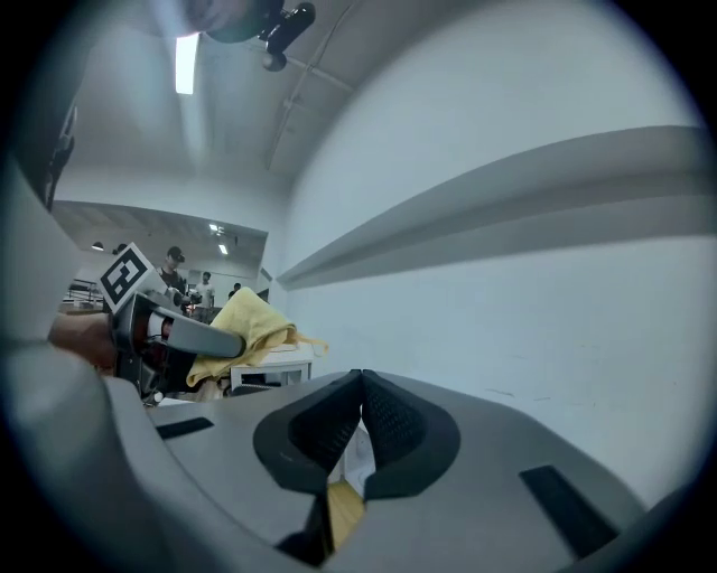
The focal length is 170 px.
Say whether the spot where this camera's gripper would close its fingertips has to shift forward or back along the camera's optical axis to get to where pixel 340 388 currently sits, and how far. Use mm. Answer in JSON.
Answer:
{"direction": "back", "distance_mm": 21}

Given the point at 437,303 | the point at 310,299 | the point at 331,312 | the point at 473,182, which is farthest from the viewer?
the point at 310,299

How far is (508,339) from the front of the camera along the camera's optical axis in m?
0.321

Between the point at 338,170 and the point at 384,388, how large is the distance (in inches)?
42.19

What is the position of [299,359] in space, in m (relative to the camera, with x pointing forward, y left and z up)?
(1.240, 0.489, -0.585)

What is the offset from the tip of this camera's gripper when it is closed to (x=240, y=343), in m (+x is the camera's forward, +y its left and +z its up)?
(0.044, 0.120, -0.007)

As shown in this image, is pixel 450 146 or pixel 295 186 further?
pixel 295 186

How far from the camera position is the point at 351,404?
92 mm

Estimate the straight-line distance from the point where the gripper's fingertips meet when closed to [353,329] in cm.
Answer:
74.3

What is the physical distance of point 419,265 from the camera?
561mm

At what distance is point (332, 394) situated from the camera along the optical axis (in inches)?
3.07

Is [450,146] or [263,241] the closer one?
[450,146]

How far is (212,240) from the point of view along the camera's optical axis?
2.562 metres

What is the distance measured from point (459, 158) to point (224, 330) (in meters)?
0.525

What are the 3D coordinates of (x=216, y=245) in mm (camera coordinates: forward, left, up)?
(2634, 2780, 783)

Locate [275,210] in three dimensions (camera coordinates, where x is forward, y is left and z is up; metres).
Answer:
(2.242, 1.283, 1.123)

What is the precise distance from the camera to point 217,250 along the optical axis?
8.694ft

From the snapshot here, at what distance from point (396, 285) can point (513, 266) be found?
39.3 cm

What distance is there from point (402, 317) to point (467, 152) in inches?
20.59

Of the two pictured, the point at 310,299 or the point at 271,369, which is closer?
the point at 271,369

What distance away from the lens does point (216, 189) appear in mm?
1702

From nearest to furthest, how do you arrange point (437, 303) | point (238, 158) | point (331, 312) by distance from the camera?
point (437, 303), point (331, 312), point (238, 158)

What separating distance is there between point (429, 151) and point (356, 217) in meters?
0.344

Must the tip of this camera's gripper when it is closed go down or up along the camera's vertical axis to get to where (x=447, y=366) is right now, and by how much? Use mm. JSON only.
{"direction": "down", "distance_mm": 181}

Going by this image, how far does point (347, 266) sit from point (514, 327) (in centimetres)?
78.7

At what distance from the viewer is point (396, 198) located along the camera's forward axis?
0.460 m

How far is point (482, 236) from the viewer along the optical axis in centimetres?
39.8
